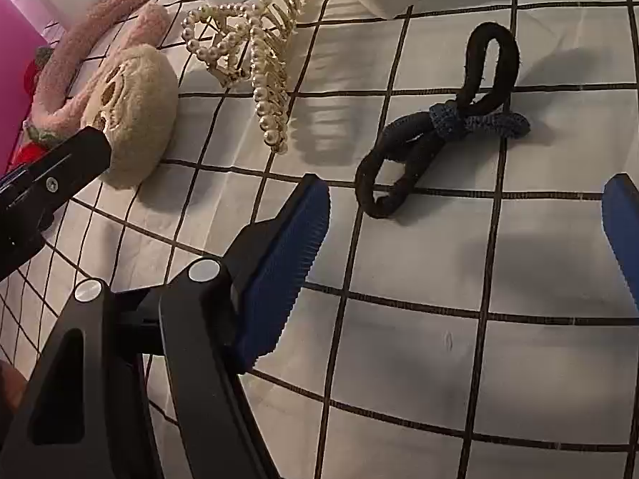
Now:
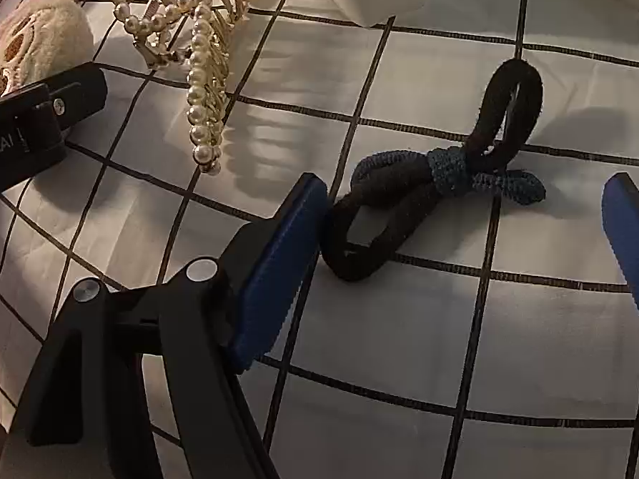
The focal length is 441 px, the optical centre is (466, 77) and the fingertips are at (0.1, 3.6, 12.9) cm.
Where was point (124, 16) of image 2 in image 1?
[195, 48]
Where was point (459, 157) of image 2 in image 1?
[453, 107]
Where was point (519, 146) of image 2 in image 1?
[509, 90]
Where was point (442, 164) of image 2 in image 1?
[440, 115]
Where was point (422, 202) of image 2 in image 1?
[429, 147]
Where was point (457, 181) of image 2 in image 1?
[453, 126]
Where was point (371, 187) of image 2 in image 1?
[387, 144]
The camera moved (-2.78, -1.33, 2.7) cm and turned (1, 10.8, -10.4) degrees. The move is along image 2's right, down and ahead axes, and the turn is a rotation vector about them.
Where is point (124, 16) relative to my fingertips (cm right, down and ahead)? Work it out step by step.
Match in image 1: (195, 48)
Lens distortion: too large to triangulate
Depth by eye ≈ 11.6 cm
Right of the camera ≈ -11.7 cm
Down from the camera ≈ -2.1 cm
From the fingertips = (right, down, depth) - fingertips = (-11.7, -2.1, 11.6) - (0.1, 3.6, 12.9) = (-11.8, -5.7, -1.3) cm
Between the fingers? no
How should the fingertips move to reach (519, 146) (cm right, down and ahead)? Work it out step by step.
Match in image 1: (509, 90)
Lens distortion: small
Corrected for the turn = (509, 90) rotated by (-1, -10.8, 10.4) degrees = (422, 98)
Shift in x = 422 - 519 = -97 px
Pixels from centre = 422 - 466 = -44 px
Depth = (focal length * move right - pixels from centre * move ahead) / shift = (441 * (-2.78) - (-44) * 2.7) / (-97) = (-1225.98 - (-118.8)) / (-97) = -1107.18 / (-97) = 11.4 cm
Right of the camera = (x - centre x) * depth / focal length = (519 - 466) * 11.4 / 441 = 1.4 cm
Down from the camera = (y - centre y) * depth / focal length = (146 - 77) * 11.4 / 441 = 1.8 cm
From the fingertips = (right, down, depth) - fingertips = (1.4, 1.8, 11.4) - (0.1, 3.6, 12.9) = (1.3, -1.8, -1.5) cm
Between the fingers? no
